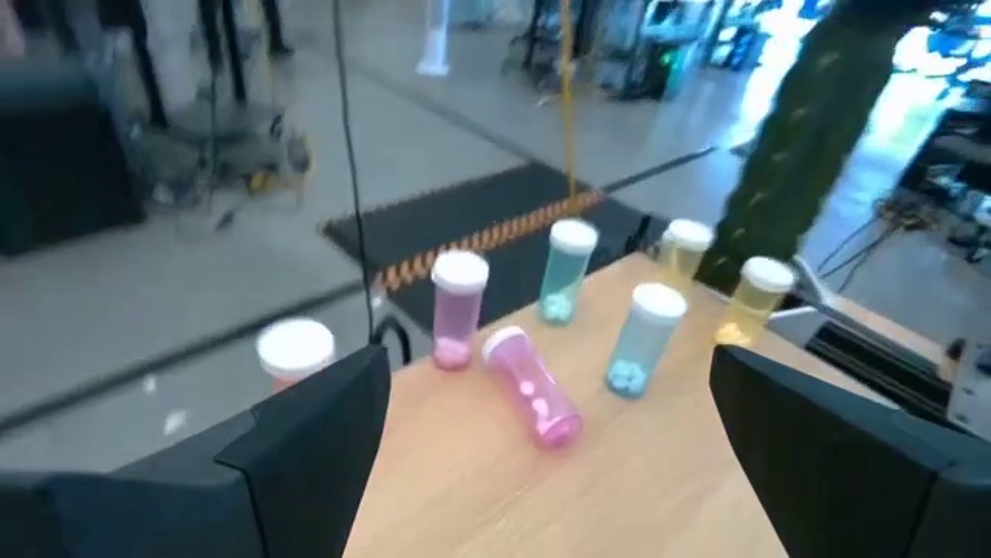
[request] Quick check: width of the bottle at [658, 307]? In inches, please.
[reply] It measures about 0.9 in.
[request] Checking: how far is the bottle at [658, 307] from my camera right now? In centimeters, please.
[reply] I'd say 24.2 cm.
